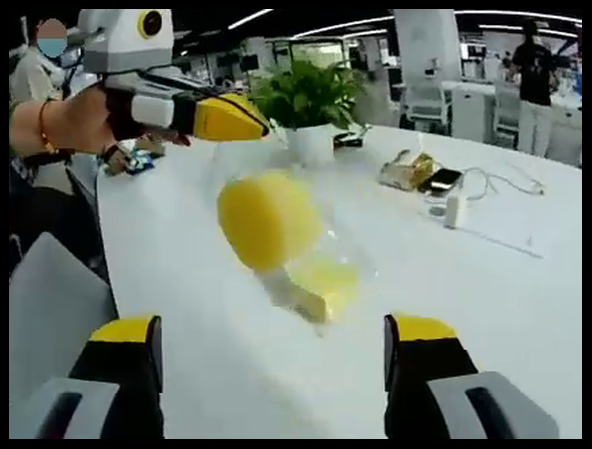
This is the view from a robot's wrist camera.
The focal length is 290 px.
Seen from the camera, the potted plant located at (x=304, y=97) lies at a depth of 699 mm.
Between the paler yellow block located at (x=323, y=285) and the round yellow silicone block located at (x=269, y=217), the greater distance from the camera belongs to the paler yellow block.
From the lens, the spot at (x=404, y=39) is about 4200 mm away.
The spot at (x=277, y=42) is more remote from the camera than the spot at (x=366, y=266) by 4617 mm.
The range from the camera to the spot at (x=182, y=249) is 558 mm.
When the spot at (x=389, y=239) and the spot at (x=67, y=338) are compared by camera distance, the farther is the spot at (x=389, y=239).
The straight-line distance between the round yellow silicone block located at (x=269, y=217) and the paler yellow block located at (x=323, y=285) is 195 mm.
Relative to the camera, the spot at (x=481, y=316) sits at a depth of 314 mm.
